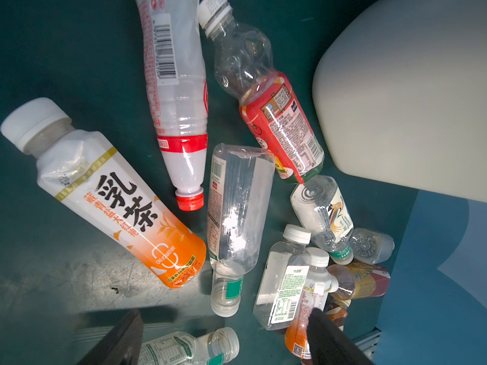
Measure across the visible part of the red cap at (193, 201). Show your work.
Real size ~ 2.8 cm
Opposite edges: (177, 203), (203, 201)
Size in pixels = sqrt((203 - 177)**2 + (203 - 201)**2) = 26 px
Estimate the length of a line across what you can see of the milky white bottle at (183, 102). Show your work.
Real size ~ 4.9 cm
Opposite edges: (149, 106), (206, 100)
Size in pixels = sqrt((206 - 149)**2 + (106 - 100)**2) = 57 px
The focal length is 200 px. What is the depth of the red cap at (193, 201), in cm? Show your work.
Depth = focal length * real size / size in pixels = 200 * 2.8 / 26 = 21.5 cm
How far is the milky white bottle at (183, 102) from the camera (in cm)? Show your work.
Depth = focal length * real size / size in pixels = 200 * 4.9 / 57 = 17.2 cm
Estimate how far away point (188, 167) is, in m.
0.199
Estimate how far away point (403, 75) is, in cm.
19.8
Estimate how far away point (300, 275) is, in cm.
32.9
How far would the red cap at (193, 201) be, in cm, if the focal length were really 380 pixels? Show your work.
Depth = focal length * real size / size in pixels = 380 * 2.8 / 26 = 40.9 cm
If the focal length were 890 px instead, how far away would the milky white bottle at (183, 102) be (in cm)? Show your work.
Depth = focal length * real size / size in pixels = 890 * 4.9 / 57 = 76.5 cm
